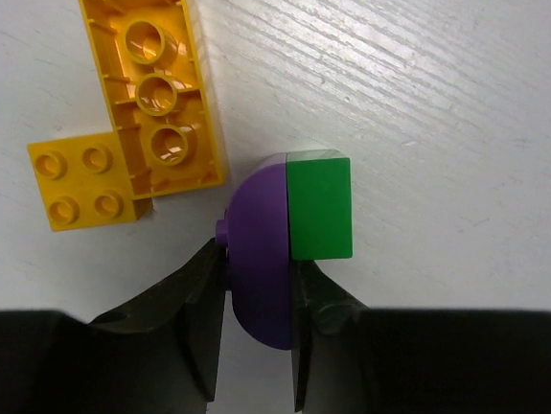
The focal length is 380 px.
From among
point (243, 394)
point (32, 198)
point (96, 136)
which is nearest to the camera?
point (96, 136)

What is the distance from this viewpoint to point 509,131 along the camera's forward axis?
14.3 cm

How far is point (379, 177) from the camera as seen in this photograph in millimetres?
147

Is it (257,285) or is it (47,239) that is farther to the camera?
(47,239)

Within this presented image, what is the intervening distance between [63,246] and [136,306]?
9.0 cm

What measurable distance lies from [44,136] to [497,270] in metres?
0.19

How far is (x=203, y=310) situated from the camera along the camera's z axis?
0.09m

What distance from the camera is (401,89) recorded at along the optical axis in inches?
5.46

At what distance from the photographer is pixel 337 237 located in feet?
0.38

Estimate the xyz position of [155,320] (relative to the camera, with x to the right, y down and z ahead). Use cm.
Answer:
(-2.3, 2.2, 7.3)

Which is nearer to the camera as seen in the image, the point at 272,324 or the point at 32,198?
the point at 272,324

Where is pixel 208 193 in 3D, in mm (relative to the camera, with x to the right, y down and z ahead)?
(-26, -5, 147)

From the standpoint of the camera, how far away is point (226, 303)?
0.16 meters

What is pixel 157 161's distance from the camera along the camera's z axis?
0.12m

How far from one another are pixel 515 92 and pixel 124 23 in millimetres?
140

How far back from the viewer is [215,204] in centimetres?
14.9

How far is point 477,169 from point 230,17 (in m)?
0.11

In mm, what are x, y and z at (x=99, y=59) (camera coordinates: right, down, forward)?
(-54, -45, 113)

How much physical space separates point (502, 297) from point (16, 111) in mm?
209

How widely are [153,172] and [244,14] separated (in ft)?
0.21

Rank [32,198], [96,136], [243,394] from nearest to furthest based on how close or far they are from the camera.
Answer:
[96,136], [32,198], [243,394]

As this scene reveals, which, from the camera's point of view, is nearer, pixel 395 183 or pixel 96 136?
pixel 96 136

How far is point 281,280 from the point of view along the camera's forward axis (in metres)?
0.12
